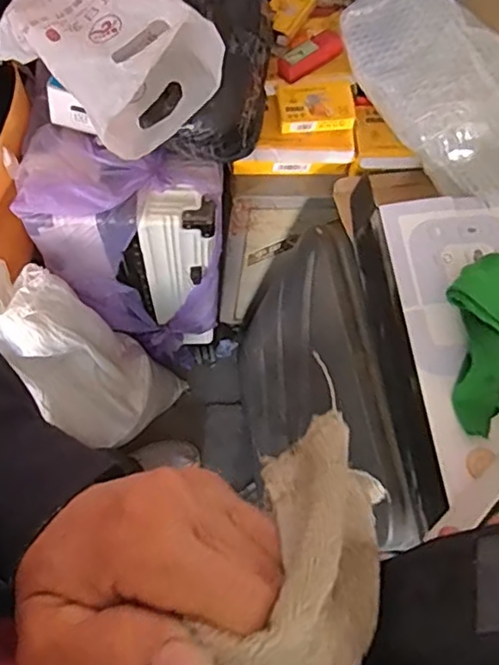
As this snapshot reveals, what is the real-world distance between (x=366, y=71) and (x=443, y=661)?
64.9 centimetres

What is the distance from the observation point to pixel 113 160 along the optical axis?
0.758 m

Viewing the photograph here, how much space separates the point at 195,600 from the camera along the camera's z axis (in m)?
0.203

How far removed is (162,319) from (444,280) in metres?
0.565

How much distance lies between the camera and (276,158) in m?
0.770

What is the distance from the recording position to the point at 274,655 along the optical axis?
0.194 meters

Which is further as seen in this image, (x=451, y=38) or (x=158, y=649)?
(x=451, y=38)

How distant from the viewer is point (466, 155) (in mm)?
658

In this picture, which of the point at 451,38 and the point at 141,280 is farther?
the point at 141,280

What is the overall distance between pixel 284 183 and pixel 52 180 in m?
0.307

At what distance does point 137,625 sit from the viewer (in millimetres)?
202

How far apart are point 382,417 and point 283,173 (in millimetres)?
338

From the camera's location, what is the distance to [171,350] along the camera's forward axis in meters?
1.237

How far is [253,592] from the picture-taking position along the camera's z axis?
0.205 metres

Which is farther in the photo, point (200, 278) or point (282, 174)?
point (200, 278)

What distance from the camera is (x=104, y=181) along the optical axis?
0.748 m

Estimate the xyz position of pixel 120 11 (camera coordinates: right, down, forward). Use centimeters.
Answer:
(-13.5, -33.7, 59.4)

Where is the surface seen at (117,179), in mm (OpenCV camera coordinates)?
(-170, -198, 748)

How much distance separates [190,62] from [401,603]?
56.7 centimetres

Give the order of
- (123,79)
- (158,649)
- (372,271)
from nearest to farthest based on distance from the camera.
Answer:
(158,649)
(123,79)
(372,271)

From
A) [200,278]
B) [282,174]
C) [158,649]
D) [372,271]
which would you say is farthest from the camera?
[200,278]

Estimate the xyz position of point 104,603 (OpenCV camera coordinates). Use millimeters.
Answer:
(-50, 90, 210)

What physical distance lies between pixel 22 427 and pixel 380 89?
600 millimetres
